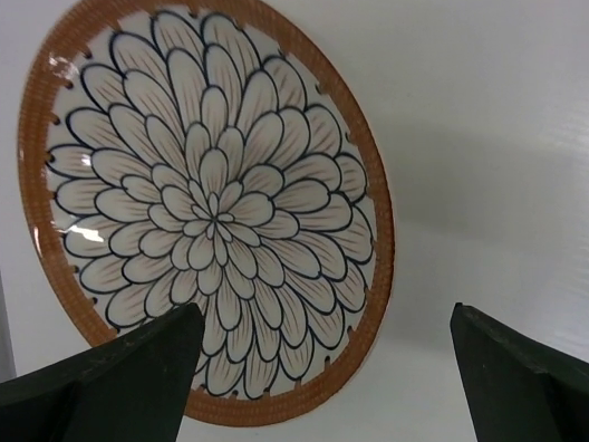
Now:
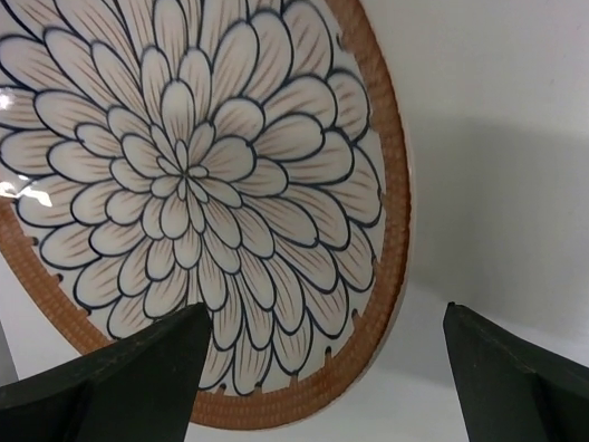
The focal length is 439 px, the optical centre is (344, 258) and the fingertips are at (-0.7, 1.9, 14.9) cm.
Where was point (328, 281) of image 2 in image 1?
[328, 305]
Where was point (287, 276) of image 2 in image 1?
[293, 301]
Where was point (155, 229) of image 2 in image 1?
[182, 262]
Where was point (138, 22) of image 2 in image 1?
[188, 105]
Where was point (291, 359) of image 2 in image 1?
[295, 368]
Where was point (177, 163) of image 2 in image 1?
[209, 210]
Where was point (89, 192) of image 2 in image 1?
[126, 230]
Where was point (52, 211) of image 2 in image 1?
[94, 244]
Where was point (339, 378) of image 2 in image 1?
[337, 379]
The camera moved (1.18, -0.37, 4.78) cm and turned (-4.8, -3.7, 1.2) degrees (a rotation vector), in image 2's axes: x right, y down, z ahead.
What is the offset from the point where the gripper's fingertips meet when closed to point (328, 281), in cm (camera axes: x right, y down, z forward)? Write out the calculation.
In image 1: (328, 305)
Lens distortion: small
Corrected for the turn = (328, 305) rotated by (4.8, 3.7, -1.2) degrees = (357, 268)
Shift in x = 357 - 328 = 29 px
Pixels from centre = 357 - 344 = 13 px
Depth = (focal length * move right - pixels from centre * move ahead) / shift = (439 * 1.18 - 13 * 4.78) / 29 = (518.02 - 62.14) / 29 = 455.88 / 29 = 15.7 cm
Right of the camera = (x - centre x) * depth / focal length = (328 - 344) * 15.7 / 439 = -0.6 cm
Down from the camera = (y - centre y) * depth / focal length = (281 - 258) * 15.7 / 439 = 0.8 cm
From the fingertips = (right, down, depth) - fingertips = (-0.6, 0.8, 15.7) - (-0.7, 1.9, 14.9) = (0.1, -1.1, 0.8) cm
Between the fingers? maybe
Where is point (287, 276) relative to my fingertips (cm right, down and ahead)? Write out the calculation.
In image 1: (293, 301)
Lens distortion: small
Corrected for the turn = (293, 301) rotated by (4.8, 3.7, -1.2) degrees = (322, 265)
Shift in x = 322 - 287 = 35 px
Pixels from centre = 322 - 344 = -22 px
Depth = (focal length * move right - pixels from centre * move ahead) / shift = (439 * 1.18 - (-22) * 4.78) / 35 = (518.02 - (-105.16)) / 35 = 623.18 / 35 = 17.8 cm
Right of the camera = (x - centre x) * depth / focal length = (287 - 344) * 17.8 / 439 = -2.3 cm
Down from the camera = (y - centre y) * depth / focal length = (276 - 258) * 17.8 / 439 = 0.7 cm
From the fingertips = (right, down, depth) - fingertips = (-2.3, 0.7, 17.8) - (-0.7, 1.9, 14.9) = (-1.6, -1.2, 2.9) cm
Between the fingers? no
